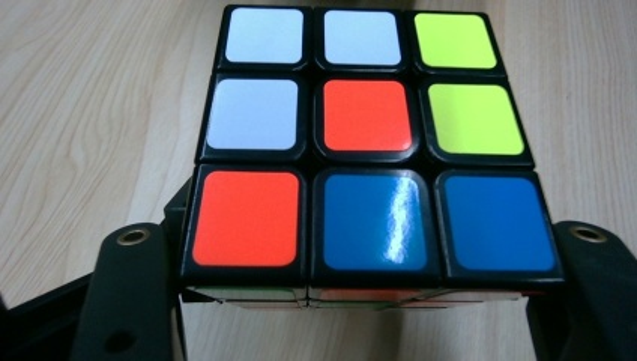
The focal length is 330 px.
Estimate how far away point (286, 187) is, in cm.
6.5
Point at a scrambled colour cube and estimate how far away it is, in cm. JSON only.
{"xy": [368, 142], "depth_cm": 7.0}
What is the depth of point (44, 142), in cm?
16.4
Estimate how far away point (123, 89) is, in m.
0.17
